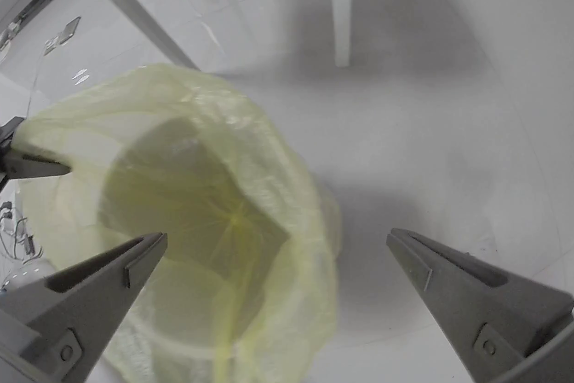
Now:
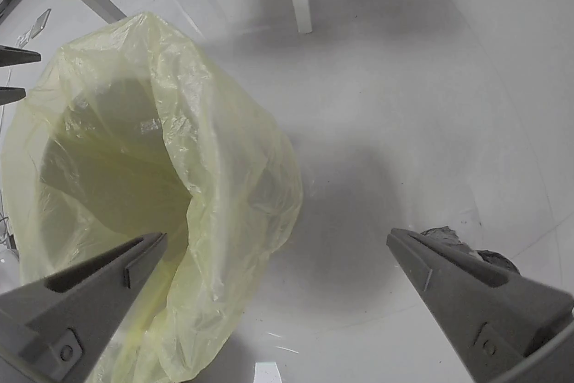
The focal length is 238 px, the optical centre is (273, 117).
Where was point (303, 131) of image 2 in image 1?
[338, 162]
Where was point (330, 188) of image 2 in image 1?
[362, 216]
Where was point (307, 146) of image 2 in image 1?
[342, 176]
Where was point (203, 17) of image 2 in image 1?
[239, 43]
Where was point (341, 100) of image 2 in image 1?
[374, 134]
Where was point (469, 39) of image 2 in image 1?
[492, 78]
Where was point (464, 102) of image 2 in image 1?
[485, 139]
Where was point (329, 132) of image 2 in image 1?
[362, 164]
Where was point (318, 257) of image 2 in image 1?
[348, 279]
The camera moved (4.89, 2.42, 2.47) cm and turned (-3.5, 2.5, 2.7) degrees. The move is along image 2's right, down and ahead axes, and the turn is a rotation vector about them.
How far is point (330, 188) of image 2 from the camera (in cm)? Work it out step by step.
Same point in image 1: (362, 216)
Lens distortion: too large to triangulate
Depth by eye ~ 34.4 cm
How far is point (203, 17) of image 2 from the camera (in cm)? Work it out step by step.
Same point in image 1: (239, 43)
Lens distortion: too large to triangulate
Depth by eye ~ 51.1 cm
